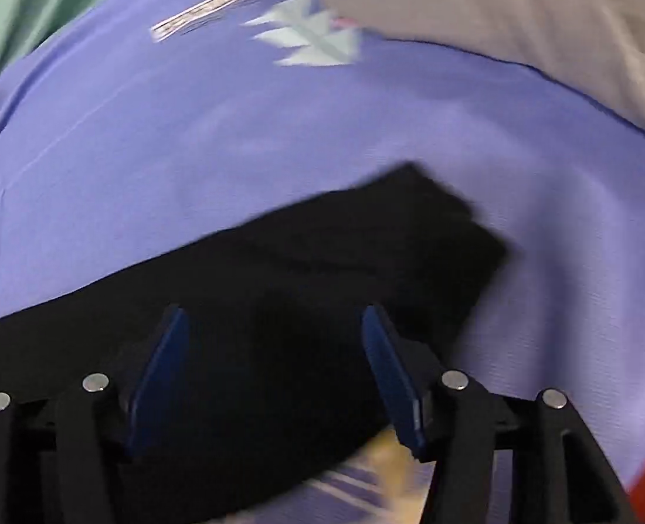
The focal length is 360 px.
Between the spot at column 159, row 40 and the spot at column 396, row 480, how far is it in millimetres? Answer: 493 mm
So how far away from us is the spot at column 22, row 181 in this picture in millimetres? Answer: 316 mm
Is the spot at column 203, row 283 located more distant from the camera compared to the spot at column 396, row 480? True or false? Answer: True
Determine whether the spot at column 405, row 228 or the spot at column 101, row 405 is closer to the camera. Answer: The spot at column 101, row 405
between the spot at column 468, row 229 and the spot at column 159, row 40 which is further from camera Answer: The spot at column 159, row 40
